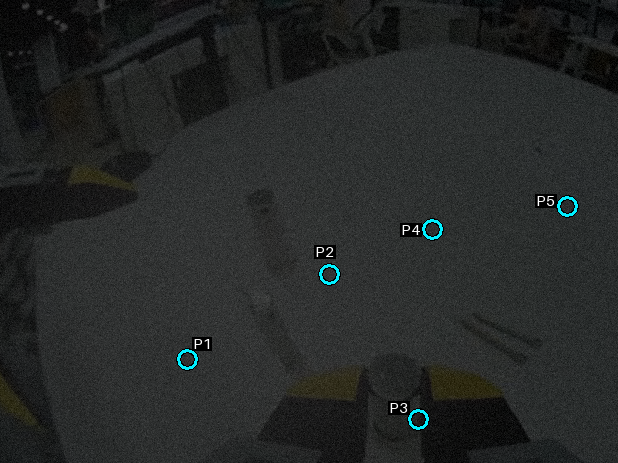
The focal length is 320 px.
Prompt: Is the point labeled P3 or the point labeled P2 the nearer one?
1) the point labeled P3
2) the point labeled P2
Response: 1

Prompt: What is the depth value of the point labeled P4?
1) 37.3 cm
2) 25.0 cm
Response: 2

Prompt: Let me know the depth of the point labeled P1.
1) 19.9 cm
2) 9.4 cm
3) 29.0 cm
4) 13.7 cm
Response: 1

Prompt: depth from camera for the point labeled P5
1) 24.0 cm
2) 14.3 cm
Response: 1

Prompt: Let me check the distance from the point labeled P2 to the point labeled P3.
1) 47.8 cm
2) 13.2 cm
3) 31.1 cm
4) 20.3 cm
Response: 2

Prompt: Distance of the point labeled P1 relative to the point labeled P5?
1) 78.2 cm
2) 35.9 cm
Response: 2

